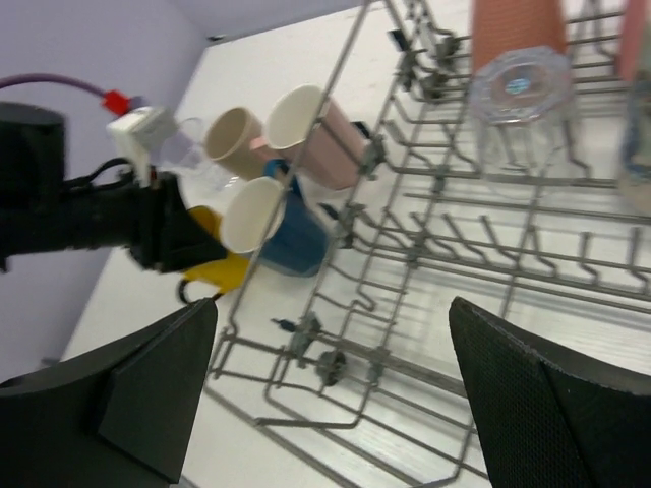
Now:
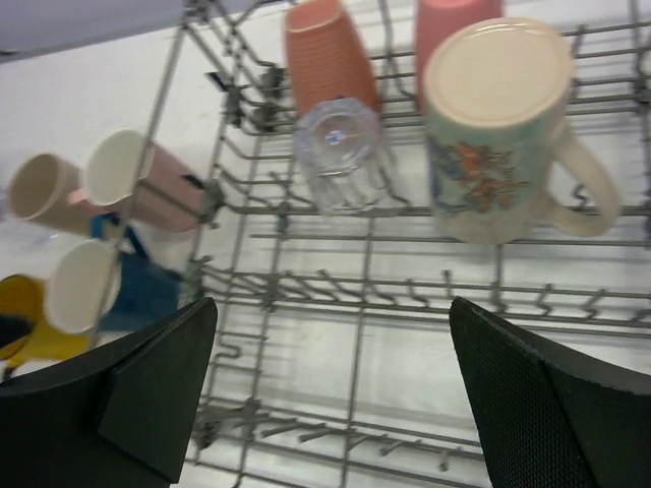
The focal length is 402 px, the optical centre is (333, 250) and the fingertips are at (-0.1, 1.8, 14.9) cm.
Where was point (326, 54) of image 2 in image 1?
[517, 10]
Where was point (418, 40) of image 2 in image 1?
out of view
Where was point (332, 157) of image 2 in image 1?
[510, 107]
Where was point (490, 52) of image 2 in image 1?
out of view
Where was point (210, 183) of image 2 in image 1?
[375, 136]
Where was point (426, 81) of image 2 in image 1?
out of view
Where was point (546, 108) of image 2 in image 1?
out of view
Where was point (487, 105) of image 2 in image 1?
out of view
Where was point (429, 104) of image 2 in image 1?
out of view
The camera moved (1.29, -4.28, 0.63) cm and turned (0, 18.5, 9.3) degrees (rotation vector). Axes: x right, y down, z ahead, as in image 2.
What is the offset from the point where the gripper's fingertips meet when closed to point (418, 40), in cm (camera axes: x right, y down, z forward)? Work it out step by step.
In image 1: out of view, so can't triangulate
Depth: about 30.3 cm
Right of the camera: about 6.5 cm
Down from the camera: about -16.0 cm
From the fingertips = (right, down, depth) - fingertips = (6.5, -16.0, 30.3) - (-0.1, 1.8, 14.9) = (6.6, -17.8, 15.4) cm
Between the fingers? no
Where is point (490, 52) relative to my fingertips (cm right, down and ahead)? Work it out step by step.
In image 1: out of view, so can't triangulate
Depth: about 21.3 cm
Right of the camera: about 8.5 cm
Down from the camera: about -10.6 cm
From the fingertips = (right, down, depth) - fingertips = (8.5, -10.6, 21.3) - (-0.1, 1.8, 14.9) = (8.6, -12.4, 6.4) cm
Between the fingers? no
